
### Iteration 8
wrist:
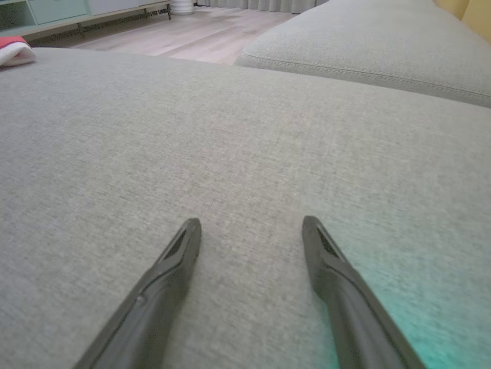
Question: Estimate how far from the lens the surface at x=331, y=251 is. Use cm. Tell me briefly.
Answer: It's roughly 8.7 centimetres from the lens.


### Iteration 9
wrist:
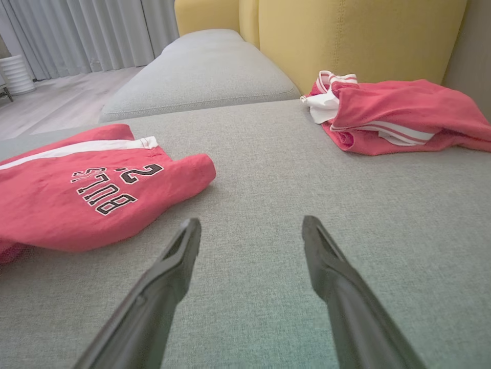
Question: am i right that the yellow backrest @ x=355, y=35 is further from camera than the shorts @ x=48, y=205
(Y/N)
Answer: Y

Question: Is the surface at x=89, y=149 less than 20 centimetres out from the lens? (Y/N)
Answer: N

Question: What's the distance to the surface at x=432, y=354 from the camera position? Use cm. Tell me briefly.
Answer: Maybe 13.0 centimetres.


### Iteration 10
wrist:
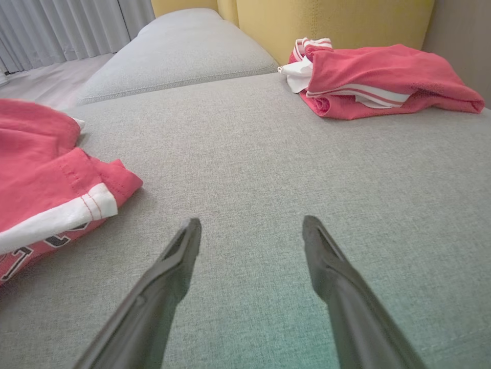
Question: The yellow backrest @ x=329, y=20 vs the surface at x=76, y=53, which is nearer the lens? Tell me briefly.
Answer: It looks like the yellow backrest @ x=329, y=20 is nearer.

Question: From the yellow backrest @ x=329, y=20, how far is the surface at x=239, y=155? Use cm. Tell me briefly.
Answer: I'd say 48.9 centimetres.

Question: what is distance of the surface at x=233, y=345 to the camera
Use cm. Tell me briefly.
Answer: Around 13.2 centimetres.

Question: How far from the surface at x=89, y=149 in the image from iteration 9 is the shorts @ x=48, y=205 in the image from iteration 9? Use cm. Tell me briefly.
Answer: The distance is about 8.6 centimetres.

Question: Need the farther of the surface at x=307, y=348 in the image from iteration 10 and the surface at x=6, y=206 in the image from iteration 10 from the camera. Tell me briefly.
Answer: I'd go with the surface at x=6, y=206 in the image from iteration 10.


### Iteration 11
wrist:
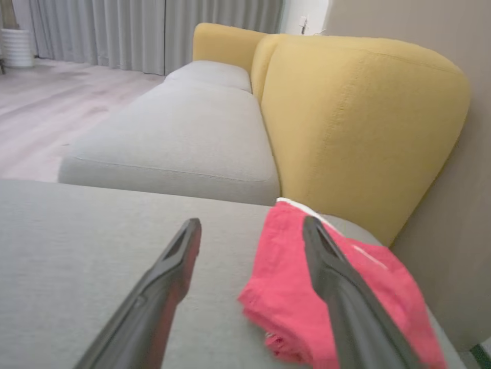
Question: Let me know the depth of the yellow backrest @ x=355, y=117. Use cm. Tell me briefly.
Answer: The yellow backrest @ x=355, y=117 sits about 49.7 centimetres away.

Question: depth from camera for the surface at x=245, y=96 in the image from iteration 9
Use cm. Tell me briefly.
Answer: 66.8 centimetres or so.


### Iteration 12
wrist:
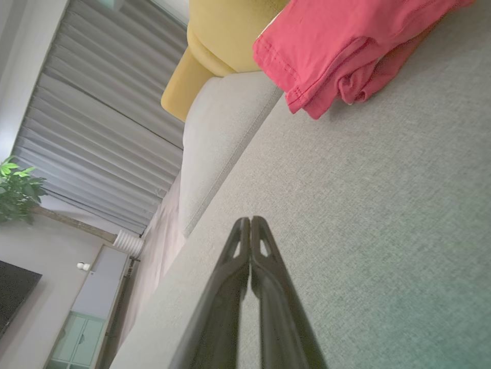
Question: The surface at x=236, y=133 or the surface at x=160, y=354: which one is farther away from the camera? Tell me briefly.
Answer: The surface at x=236, y=133 sits farther back.

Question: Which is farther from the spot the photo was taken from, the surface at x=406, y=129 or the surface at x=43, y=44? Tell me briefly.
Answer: The surface at x=43, y=44 is more distant.

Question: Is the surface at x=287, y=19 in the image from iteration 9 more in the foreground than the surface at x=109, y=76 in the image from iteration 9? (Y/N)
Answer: Y

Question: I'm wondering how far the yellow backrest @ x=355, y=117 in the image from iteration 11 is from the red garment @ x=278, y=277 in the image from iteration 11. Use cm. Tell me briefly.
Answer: Around 37.8 centimetres.

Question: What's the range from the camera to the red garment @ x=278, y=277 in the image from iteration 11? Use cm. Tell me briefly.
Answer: About 25.0 centimetres.

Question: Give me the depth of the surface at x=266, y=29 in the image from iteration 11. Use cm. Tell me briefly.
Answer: Looks like 338.5 centimetres.

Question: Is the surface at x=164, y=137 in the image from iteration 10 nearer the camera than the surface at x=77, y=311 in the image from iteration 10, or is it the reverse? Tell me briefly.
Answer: It's the surface at x=77, y=311 in the image from iteration 10.

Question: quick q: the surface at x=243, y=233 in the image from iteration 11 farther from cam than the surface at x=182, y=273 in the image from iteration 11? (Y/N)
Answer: Y

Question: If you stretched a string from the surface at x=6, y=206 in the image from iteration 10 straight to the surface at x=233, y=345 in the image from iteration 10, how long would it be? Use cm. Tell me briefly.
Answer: 17.4 centimetres

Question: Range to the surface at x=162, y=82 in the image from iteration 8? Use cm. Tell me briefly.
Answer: The surface at x=162, y=82 in the image from iteration 8 sits about 23.4 centimetres away.

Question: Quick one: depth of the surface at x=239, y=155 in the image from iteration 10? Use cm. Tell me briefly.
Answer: That's 24.0 centimetres.

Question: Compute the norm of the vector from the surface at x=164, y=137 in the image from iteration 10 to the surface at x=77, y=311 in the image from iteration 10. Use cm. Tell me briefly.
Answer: They're about 18.1 centimetres apart.

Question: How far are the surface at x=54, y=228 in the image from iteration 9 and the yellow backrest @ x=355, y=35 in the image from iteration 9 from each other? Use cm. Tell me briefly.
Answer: Around 62.9 centimetres.

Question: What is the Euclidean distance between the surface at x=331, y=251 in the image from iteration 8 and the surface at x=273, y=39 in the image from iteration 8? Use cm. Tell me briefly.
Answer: Around 54.8 centimetres, point to point.

